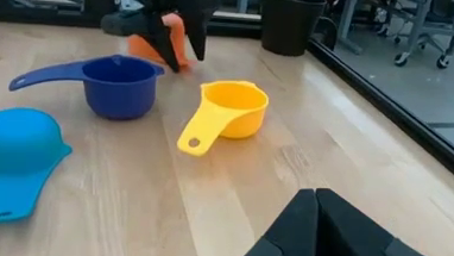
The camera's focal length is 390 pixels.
> How much more forward travel do the fingers need to be level with the dark blue cup?
about 12.2 in
> how far left-right is the dark blue cup relative to the hand
left: 7.6 in
